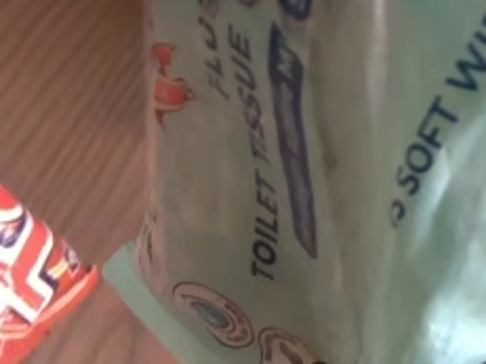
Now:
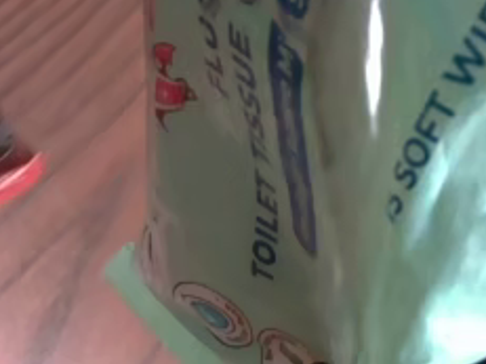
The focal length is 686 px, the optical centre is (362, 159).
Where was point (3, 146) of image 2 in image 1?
[74, 263]
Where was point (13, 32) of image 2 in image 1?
[58, 190]
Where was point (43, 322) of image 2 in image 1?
out of view
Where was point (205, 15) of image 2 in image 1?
on the gripper
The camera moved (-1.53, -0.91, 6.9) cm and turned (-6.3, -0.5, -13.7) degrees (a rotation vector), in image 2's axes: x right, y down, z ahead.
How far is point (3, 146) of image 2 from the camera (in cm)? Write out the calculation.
Same point in image 1: (74, 263)
Lens distortion: small
Corrected for the turn = (74, 263) rotated by (6.3, 0.5, 13.7) degrees = (75, 118)
Parallax in x = 75 − 3 = 72 px
Pixels from centre = 75 − 362 = -287 px
Depth = (focal length × move right − pixels from centre × move ahead) ÷ parallax = (686 × (-1.53) − (-287) × 6.9) ÷ 72 = (-1049.58 − (-1980.3)) ÷ 72 = 930.72 ÷ 72 = 12.9 cm
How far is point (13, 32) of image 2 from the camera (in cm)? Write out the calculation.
Same point in image 1: (58, 190)
Lens distortion: small
Corrected for the turn = (58, 190) rotated by (6.3, 0.5, 13.7) degrees = (73, 43)
Parallax in x = 73 − 13 = 60 px
Pixels from centre = 73 − 362 = -289 px
Depth = (focal length × move right − pixels from centre × move ahead) ÷ parallax = (686 × (-1.53) − (-289) × 6.9) ÷ 60 = (-1049.58 − (-1994.1)) ÷ 60 = 944.52 ÷ 60 = 15.7 cm
